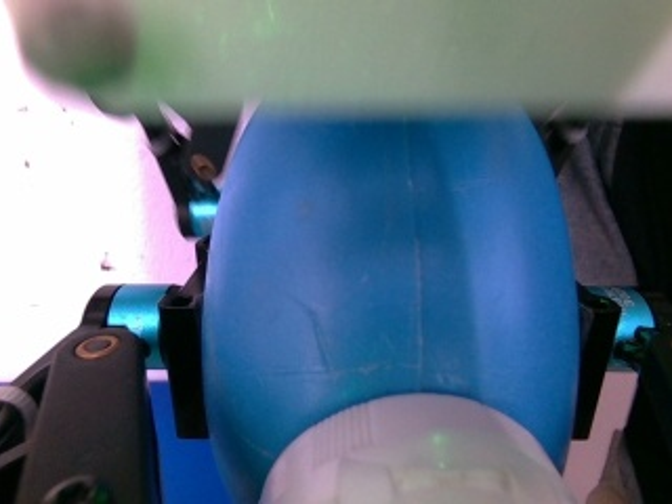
Give the pixel coordinates of the bottle. Not visible? Then just say can't see it.
Answer: (385, 274)
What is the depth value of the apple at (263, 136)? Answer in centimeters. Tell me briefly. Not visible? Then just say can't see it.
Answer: can't see it
I want to know how far the point at (152, 196) is from the camera. Answer in centimeters. Tell me briefly.
Answer: Estimated at 27.9 cm.
What's the depth of the point at (269, 290) in this frame? Answer in centimeters. Tell me briefly.
Answer: Depth: 6.7 cm.
